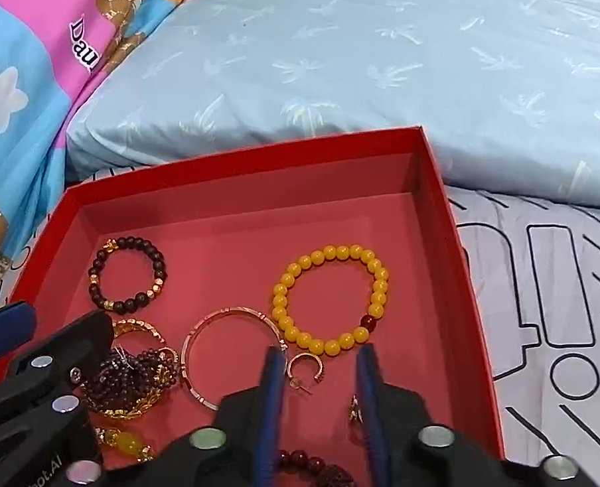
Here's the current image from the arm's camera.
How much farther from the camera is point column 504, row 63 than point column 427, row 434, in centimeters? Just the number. 21.0
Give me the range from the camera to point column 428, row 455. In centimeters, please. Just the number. 6.9
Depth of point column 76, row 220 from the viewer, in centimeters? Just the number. 26.4
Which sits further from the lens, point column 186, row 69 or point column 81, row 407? point column 186, row 69
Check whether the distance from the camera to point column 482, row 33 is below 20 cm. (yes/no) No
